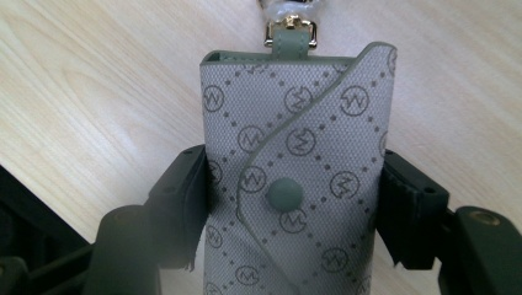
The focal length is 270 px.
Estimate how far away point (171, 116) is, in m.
0.134
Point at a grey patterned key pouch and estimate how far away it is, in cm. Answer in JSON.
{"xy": [296, 123], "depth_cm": 7.4}
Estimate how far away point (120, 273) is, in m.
0.049
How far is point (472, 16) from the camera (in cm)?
10.8
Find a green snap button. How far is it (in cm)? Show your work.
Position in the image: (285, 196)
Opposite edges: (266, 195), (302, 195)
Span in the image = 302 - 266 = 36 px
Real span ≈ 1.0 cm
Distance = focal length * real span / span in the image = 270 * 1.0 / 36 = 7.5 cm
